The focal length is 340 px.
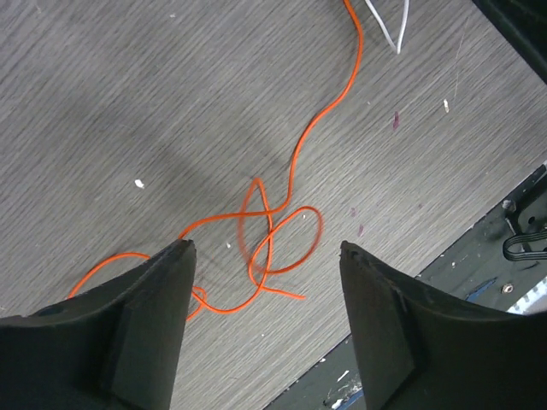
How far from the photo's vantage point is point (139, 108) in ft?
0.53

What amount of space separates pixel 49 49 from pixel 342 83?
0.458ft

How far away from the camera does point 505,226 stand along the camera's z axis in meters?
0.26

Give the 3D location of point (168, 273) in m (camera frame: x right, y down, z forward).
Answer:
(-0.035, 0.022, 0.110)

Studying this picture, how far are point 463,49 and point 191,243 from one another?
18.9 cm

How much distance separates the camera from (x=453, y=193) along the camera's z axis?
23.4cm

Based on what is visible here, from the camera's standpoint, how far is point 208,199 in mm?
188

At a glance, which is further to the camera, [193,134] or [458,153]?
[458,153]

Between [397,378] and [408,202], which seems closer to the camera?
[397,378]

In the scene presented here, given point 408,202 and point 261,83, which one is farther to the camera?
point 408,202

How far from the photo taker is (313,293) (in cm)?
23.4

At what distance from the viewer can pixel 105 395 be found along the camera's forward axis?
0.07m

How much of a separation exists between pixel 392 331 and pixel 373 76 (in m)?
0.15

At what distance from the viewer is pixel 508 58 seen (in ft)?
0.67

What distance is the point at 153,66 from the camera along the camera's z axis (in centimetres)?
15.6

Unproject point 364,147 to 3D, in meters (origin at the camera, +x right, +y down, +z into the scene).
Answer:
(0.054, -0.036, 0.201)

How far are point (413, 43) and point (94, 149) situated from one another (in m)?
0.18
